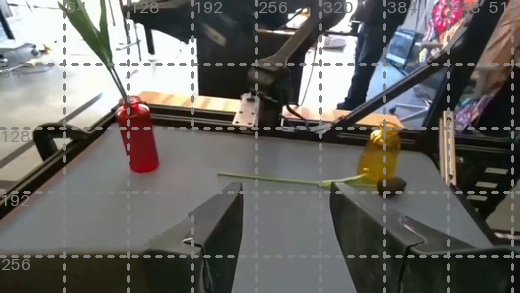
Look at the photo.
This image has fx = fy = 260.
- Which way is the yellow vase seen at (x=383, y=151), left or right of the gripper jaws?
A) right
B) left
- A
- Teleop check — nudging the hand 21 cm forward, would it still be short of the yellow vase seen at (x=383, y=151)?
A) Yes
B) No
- A
